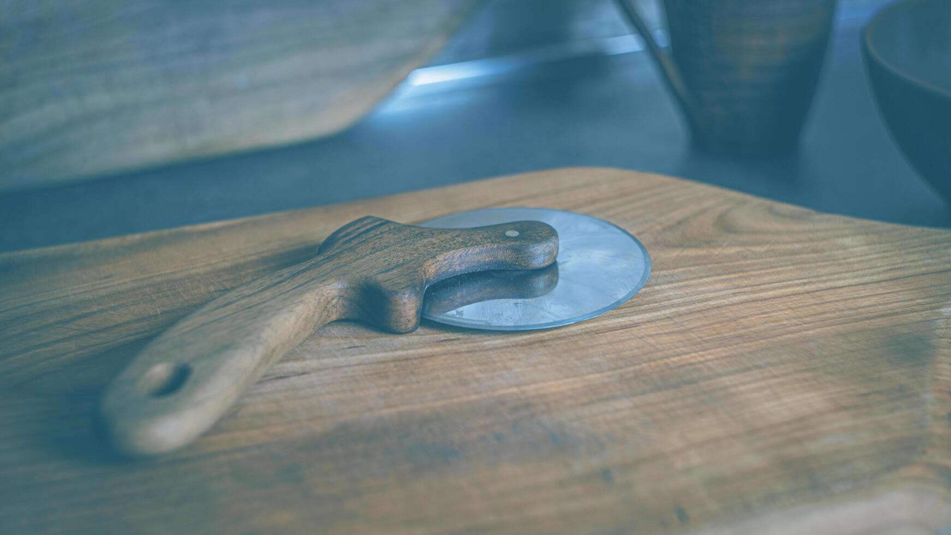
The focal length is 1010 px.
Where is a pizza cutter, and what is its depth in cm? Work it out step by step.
Location: (379, 296)
Edge pixels: (105, 394), (630, 235)
Size in pixels = √((630 − 105)² + (394 − 235)²) = 549 px
Real size ≈ 20.7 cm
Depth = focal length × real size / size in pixels = 1010 × 20.7 / 549 = 38.1 cm
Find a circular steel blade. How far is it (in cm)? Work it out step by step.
Location: (545, 290)
Edge pixels: (425, 297), (649, 257)
Size in pixels = √((649 − 425)² + (297 − 257)²) = 228 px
Real size ≈ 9.0 cm
Depth = focal length × real size / size in pixels = 1010 × 9.0 / 228 = 39.9 cm
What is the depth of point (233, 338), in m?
0.34
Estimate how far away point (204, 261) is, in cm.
43.8
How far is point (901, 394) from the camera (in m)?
0.34
